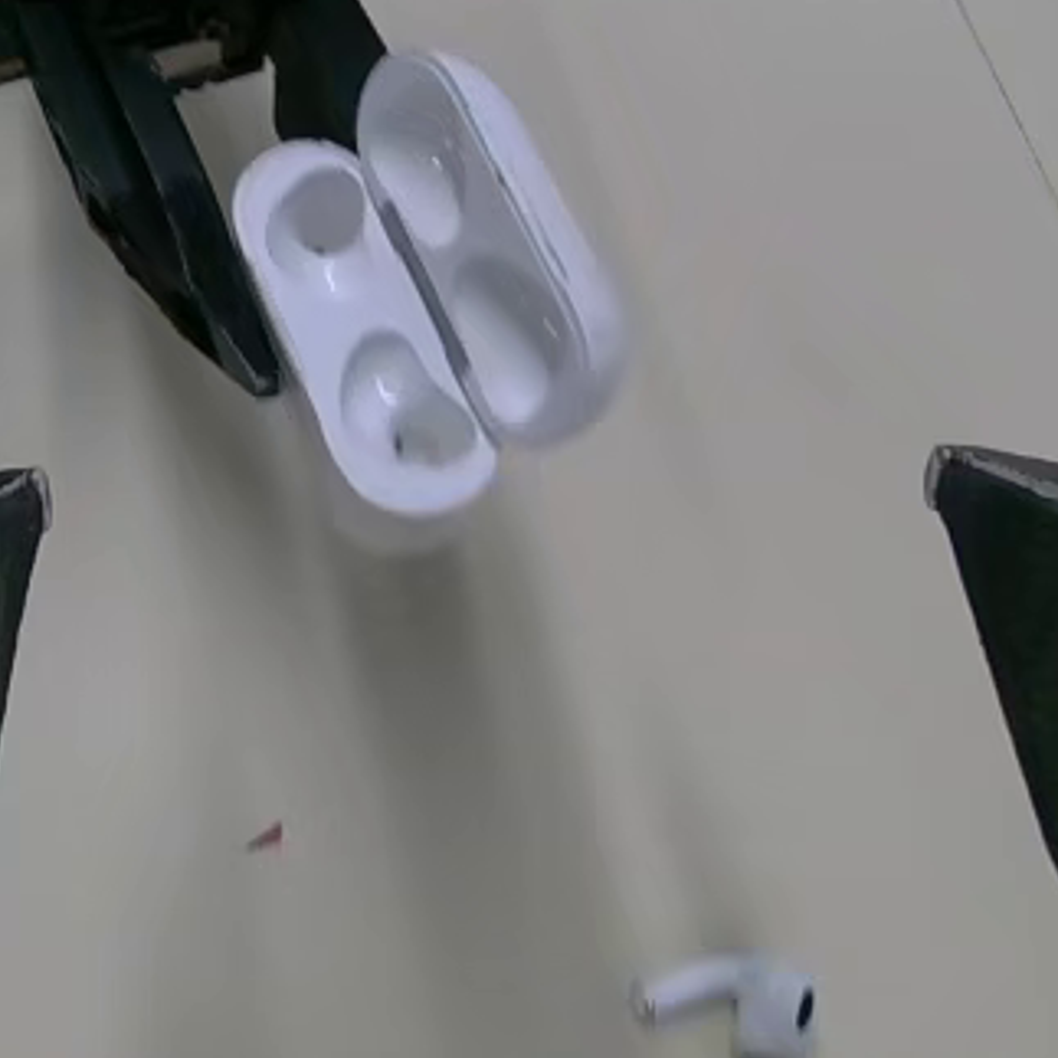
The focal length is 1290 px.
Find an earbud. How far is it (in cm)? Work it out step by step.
Location: (768, 994)
Endpoints: (633, 1007), (813, 1007)
Size in pixels = 813 − 633 = 180 px
Real size ≈ 3.3 cm
Distance from the camera = focal length × real size ÷ size in pixels = 1290 × 3.3 ÷ 180 = 23.6 cm
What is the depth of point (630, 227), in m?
0.316
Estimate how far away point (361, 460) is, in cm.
15.6
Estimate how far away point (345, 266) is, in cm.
16.8
